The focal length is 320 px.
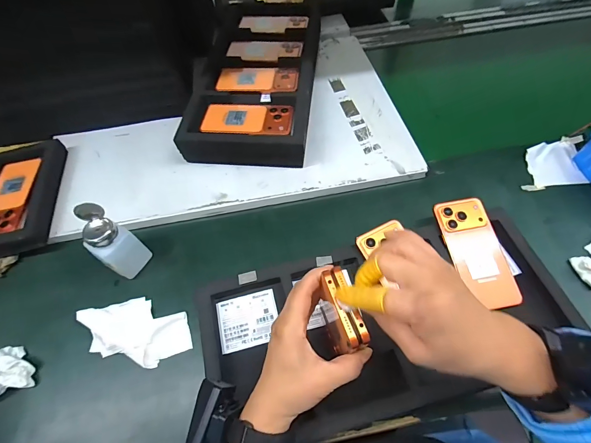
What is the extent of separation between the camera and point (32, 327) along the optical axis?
46.6 centimetres

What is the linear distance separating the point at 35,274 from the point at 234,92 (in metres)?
0.46

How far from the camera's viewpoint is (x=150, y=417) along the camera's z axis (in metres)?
0.41

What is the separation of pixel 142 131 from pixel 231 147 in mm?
239

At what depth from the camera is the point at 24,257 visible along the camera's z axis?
0.53 metres

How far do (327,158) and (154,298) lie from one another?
0.37 metres

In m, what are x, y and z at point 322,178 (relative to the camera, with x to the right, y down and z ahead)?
(0.046, -0.075, 0.567)

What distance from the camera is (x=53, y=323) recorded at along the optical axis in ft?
1.53

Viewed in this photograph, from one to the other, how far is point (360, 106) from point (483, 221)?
0.33 meters

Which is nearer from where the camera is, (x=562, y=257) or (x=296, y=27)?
(x=562, y=257)

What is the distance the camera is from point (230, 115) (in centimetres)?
59.0

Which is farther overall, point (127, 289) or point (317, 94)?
point (317, 94)

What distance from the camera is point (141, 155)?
62.4cm

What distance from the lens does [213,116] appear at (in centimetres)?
58.8

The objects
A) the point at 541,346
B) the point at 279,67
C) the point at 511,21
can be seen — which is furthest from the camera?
the point at 511,21

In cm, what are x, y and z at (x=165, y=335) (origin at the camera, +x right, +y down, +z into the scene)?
(-18.3, 16.0, 45.4)

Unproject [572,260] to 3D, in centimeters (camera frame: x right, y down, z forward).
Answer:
(41.6, 5.8, 48.6)

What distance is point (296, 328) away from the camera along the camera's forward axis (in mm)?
309

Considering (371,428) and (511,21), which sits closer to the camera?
(371,428)

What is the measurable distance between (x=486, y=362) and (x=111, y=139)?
27.82 inches

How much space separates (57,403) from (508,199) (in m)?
0.72

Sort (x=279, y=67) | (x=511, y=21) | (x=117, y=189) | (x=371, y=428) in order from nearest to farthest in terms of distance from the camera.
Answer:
(x=371, y=428) < (x=117, y=189) < (x=279, y=67) < (x=511, y=21)

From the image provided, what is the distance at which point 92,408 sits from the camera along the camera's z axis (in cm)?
41.0
